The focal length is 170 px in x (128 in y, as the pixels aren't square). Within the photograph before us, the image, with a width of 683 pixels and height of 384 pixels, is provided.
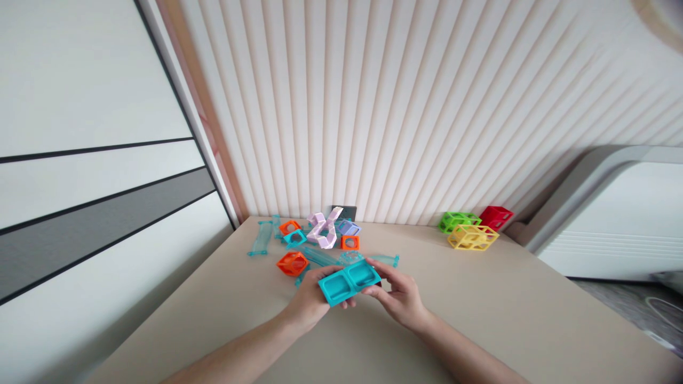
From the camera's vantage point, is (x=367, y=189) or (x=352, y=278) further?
(x=367, y=189)

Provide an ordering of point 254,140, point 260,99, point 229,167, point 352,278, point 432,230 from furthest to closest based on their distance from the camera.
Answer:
point 432,230 → point 229,167 → point 254,140 → point 260,99 → point 352,278

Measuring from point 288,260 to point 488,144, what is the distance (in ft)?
2.085

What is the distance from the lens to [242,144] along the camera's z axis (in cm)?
46.6

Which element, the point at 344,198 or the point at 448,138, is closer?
the point at 448,138

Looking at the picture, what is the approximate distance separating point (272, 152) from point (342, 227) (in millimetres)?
356

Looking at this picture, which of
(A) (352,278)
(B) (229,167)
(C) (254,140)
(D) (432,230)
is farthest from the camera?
(D) (432,230)

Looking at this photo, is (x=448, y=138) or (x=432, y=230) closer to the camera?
(x=448, y=138)

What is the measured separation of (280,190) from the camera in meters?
0.567

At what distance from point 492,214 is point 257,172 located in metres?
0.789

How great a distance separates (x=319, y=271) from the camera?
30.1 centimetres

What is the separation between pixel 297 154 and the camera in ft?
1.576

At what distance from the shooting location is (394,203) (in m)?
0.569

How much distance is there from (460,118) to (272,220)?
2.146 feet

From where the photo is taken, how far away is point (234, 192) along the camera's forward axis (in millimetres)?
588

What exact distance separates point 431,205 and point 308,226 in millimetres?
424

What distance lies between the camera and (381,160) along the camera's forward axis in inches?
18.76

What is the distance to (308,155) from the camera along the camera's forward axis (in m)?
0.478

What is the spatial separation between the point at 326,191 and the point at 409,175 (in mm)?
264

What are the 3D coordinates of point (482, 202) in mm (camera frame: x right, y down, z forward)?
(483, 68, 548)

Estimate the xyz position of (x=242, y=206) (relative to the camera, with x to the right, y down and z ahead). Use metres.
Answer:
(-0.357, 0.099, 0.628)

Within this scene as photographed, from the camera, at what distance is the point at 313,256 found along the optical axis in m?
0.429

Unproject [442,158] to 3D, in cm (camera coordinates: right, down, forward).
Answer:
(29.4, -10.5, 46.0)
